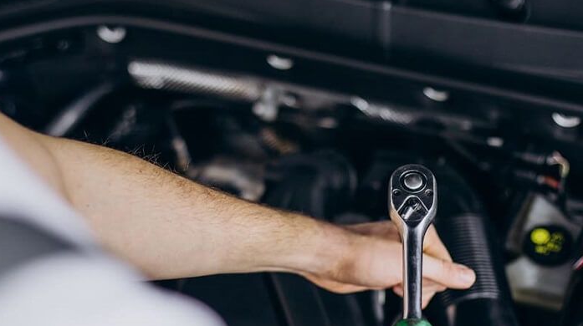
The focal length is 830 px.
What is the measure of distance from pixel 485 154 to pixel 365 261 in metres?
0.28

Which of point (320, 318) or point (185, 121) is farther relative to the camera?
point (185, 121)

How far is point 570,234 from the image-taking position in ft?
3.81

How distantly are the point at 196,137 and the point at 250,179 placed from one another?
6.4 inches

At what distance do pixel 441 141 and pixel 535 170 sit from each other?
146mm

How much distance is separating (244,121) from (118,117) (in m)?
0.21

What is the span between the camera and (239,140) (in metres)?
1.35

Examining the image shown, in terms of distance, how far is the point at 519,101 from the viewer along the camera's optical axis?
41.7 inches

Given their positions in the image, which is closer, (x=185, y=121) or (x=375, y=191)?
(x=375, y=191)

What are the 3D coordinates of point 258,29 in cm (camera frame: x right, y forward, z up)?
(-5, 116, 19)

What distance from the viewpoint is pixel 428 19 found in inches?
41.9

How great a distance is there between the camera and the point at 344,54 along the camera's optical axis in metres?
1.13

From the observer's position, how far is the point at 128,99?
138cm

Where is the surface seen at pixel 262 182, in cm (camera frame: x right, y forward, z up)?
(-5, 129, -3)

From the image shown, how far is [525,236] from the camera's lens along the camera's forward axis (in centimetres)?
116

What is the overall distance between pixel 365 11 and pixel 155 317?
65 centimetres

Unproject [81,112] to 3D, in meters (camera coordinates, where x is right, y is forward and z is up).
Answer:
(-0.34, 1.32, 0.08)

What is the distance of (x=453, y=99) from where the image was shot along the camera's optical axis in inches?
44.3

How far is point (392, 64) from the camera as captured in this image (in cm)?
111

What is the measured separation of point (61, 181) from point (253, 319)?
0.31 m
